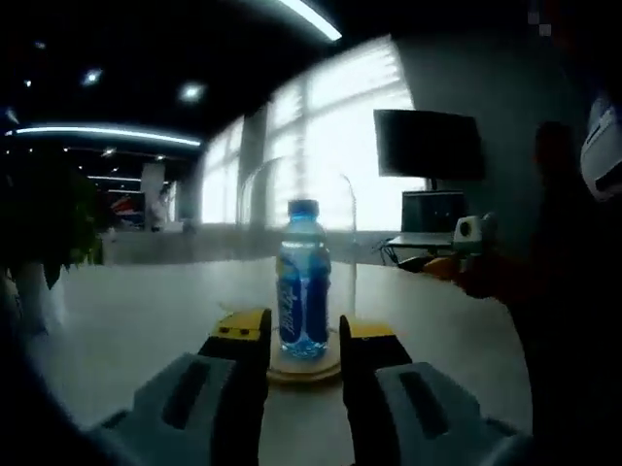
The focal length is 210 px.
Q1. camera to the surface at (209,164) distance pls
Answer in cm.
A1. I'd estimate 358.8 centimetres.

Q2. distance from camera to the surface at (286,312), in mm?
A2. It's roughly 240 millimetres from the lens.

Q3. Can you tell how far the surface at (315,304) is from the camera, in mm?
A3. 236 millimetres or so.

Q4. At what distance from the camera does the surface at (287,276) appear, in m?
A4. The surface at (287,276) sits about 0.236 metres away.

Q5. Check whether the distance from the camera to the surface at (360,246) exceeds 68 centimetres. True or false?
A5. True

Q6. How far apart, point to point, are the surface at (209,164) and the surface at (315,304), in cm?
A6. approx 418.8 centimetres

